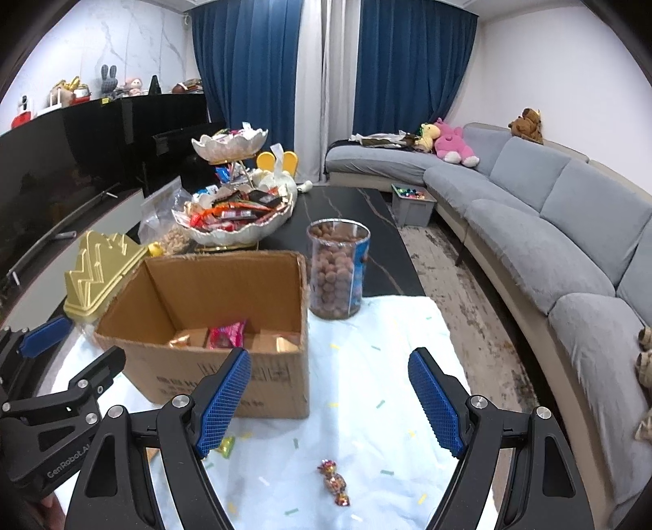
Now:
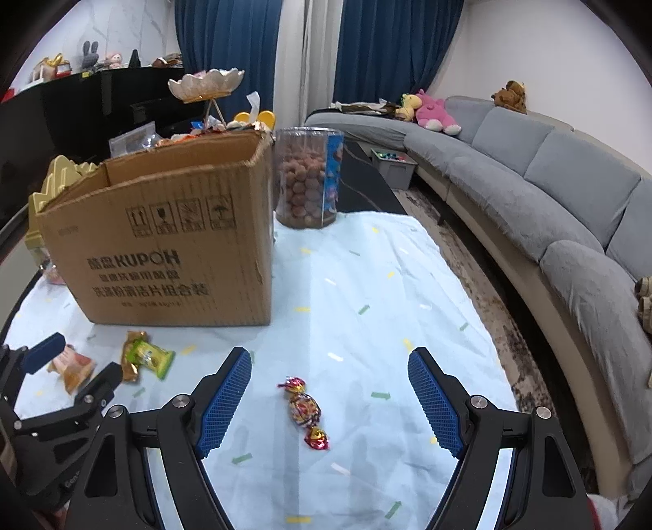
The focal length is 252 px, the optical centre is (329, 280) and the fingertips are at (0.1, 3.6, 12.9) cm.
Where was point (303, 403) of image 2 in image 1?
[334, 480]
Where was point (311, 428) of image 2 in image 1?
[339, 494]
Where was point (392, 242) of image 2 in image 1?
[408, 334]
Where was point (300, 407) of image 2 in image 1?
[333, 482]
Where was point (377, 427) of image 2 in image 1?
[382, 492]
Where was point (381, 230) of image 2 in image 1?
[399, 321]
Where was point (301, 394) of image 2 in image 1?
[333, 473]
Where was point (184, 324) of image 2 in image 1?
[241, 415]
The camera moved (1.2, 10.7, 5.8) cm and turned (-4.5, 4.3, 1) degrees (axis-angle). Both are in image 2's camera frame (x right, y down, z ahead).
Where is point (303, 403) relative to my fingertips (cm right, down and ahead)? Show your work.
Match in image 1: (334, 480)
Lens distortion: too large to triangulate
Depth ≈ 16.1 cm
Right of the camera ≈ -1.9 cm
Down from the camera ≈ 8.6 cm
Offset = (right, down, depth) - fingertips = (-1.9, 8.6, 16.1) - (0.1, 3.6, 12.9) = (-2.0, 5.0, 3.2) cm
Between the fingers? no
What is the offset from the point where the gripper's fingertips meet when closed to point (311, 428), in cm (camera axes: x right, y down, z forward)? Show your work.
Match in image 1: (339, 494)
Lens distortion: too large to triangulate
Depth ≈ 15.5 cm
Right of the camera ≈ -1.3 cm
Down from the camera ≈ 10.4 cm
Offset = (right, down, depth) - fingertips = (-1.3, 10.4, 15.5) - (0.1, 3.6, 12.9) = (-1.4, 6.8, 2.6) cm
Between the fingers? no
